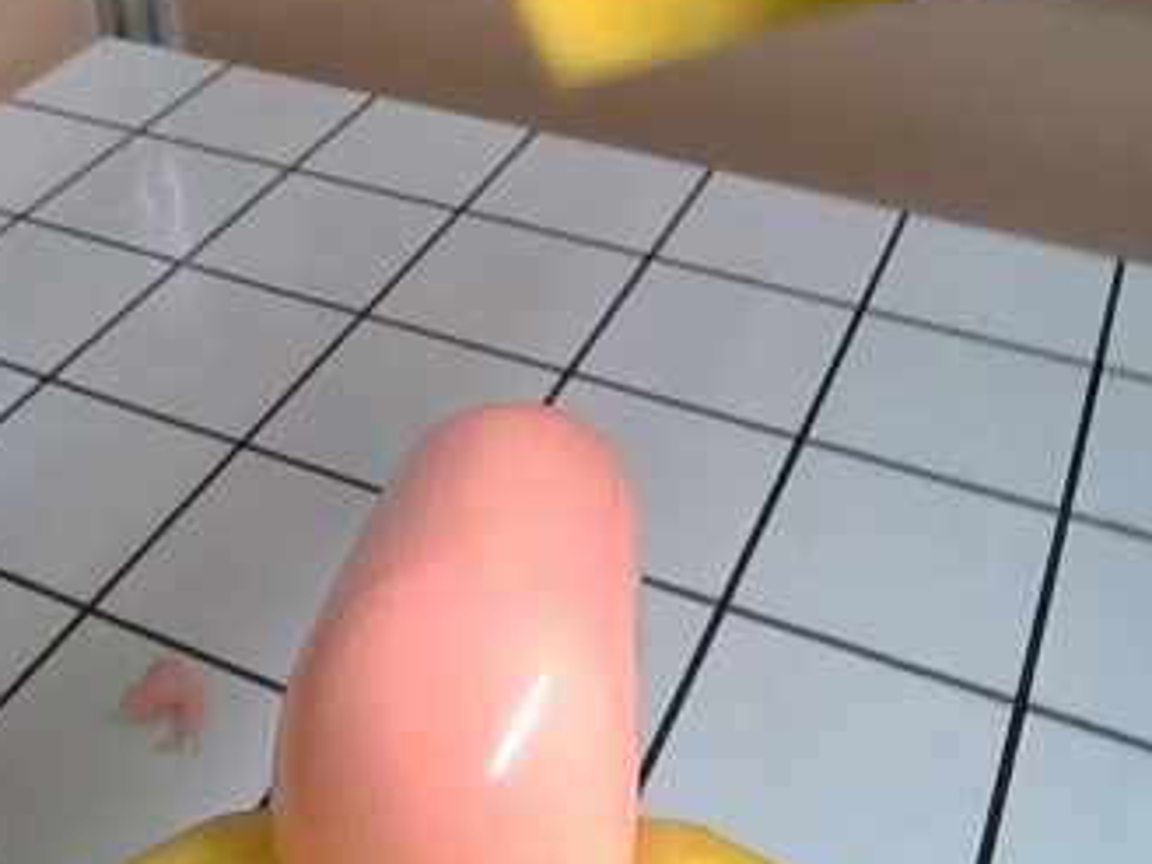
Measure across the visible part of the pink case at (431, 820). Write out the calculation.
True size ≈ 2.1 cm
Opposite edges: (271, 820), (639, 820)
Size in the image = 639 − 271 = 368 px
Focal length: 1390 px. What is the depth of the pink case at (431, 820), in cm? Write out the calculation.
Depth = focal length × true size ÷ size in the image = 1390 × 2.1 ÷ 368 = 7.9 cm
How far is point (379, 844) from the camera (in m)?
0.073
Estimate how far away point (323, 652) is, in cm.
7.9
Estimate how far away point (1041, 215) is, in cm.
72.1
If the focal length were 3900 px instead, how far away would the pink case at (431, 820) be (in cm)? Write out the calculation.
Depth = focal length × true size ÷ size in the image = 3900 × 2.1 ÷ 368 = 22.3 cm
